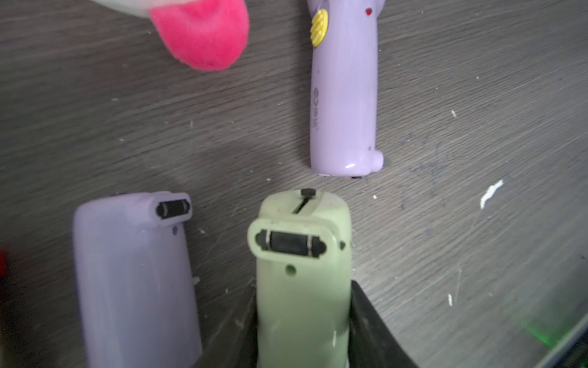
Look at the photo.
From where the picture was taken, the spot at pixel (447, 120) is about 0.164 m away.
The picture puts the spot at pixel (389, 168) at a depth of 0.147 m.
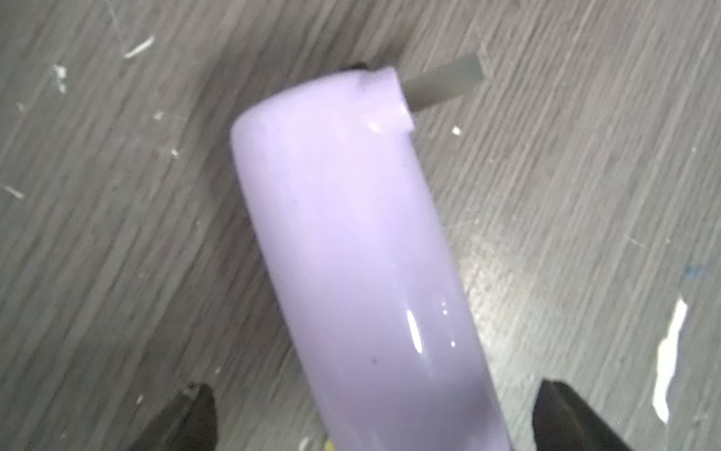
From where the picture was taken, the spot at pixel (535, 376) is about 0.133 m away.
The picture puts the spot at pixel (711, 418) at a depth of 0.148 m.
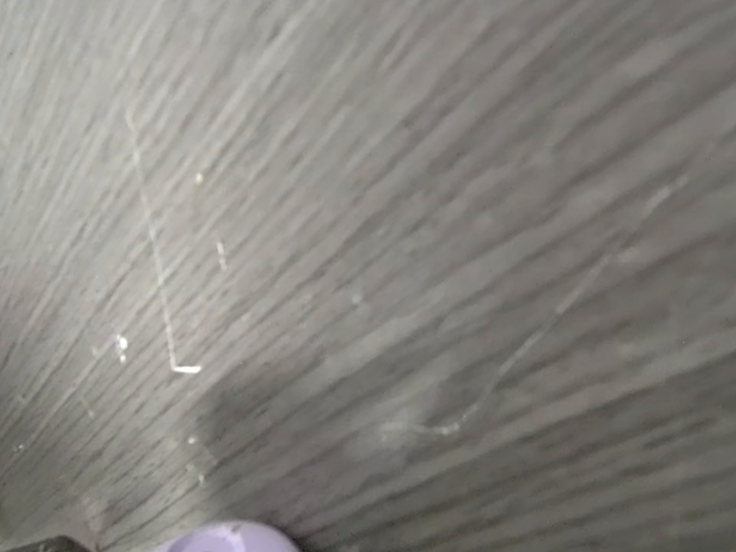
From where the picture was taken, the spot at pixel (69, 211) is about 0.110 m away.
The picture puts the spot at pixel (310, 343) at a depth of 0.088 m.
